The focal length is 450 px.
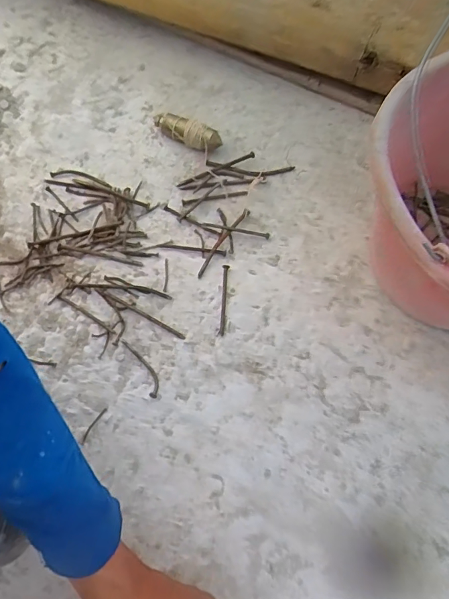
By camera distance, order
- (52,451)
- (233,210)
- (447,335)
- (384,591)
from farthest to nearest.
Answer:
(233,210) > (447,335) > (384,591) > (52,451)

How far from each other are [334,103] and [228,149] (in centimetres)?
14.8

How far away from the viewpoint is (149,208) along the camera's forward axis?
49.9 centimetres

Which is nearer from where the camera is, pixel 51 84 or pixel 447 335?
pixel 447 335

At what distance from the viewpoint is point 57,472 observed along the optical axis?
0.936 ft

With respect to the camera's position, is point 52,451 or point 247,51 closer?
point 52,451

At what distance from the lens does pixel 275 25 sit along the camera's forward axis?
0.487m

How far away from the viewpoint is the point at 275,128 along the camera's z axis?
1.755 ft

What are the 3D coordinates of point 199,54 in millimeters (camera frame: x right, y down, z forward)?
(-32, -309, 561)

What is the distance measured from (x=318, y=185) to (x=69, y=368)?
0.335 m

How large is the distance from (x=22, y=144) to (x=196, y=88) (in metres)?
0.215

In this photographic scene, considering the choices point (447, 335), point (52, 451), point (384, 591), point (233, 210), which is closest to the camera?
point (52, 451)

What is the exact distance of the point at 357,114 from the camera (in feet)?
1.776

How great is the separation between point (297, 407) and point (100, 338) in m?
0.206

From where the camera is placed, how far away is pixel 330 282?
472mm

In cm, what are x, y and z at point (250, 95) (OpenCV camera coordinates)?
(3.2, -25.1, 54.7)

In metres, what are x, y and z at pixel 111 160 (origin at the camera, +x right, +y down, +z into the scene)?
(-0.131, -0.162, 0.518)

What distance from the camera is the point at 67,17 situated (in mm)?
576

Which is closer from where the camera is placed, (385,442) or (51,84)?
(385,442)

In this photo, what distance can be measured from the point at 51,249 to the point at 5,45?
11.68 inches

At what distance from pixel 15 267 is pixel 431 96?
0.436m

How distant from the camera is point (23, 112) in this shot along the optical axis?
0.525 m

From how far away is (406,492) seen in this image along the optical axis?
408 mm
